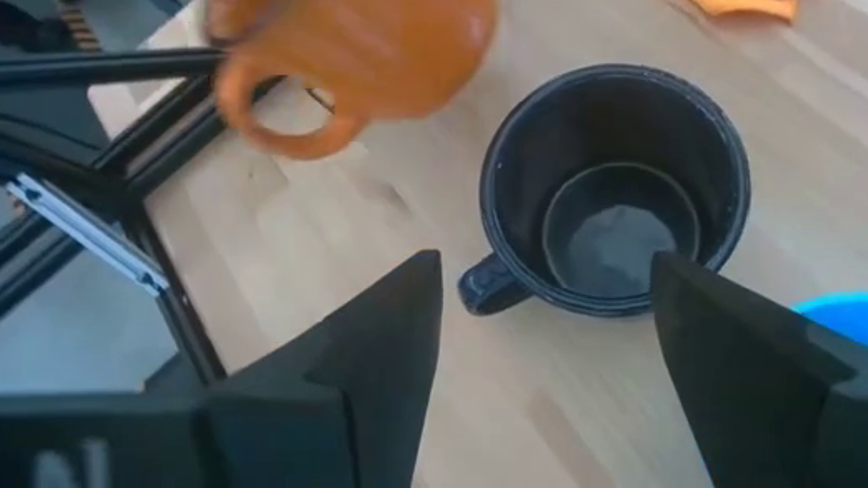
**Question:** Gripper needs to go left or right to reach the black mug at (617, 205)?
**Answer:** Right

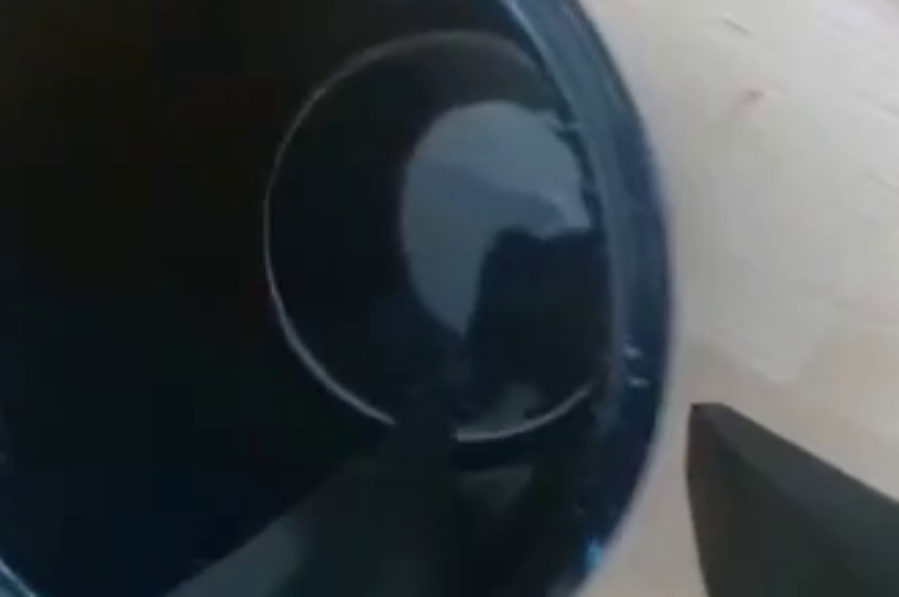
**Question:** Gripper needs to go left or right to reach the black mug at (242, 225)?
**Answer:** Left

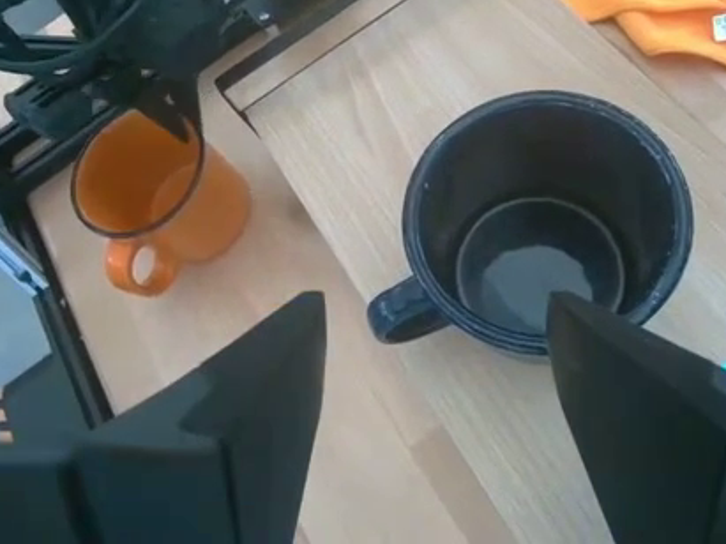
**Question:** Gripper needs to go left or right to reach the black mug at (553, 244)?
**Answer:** Right

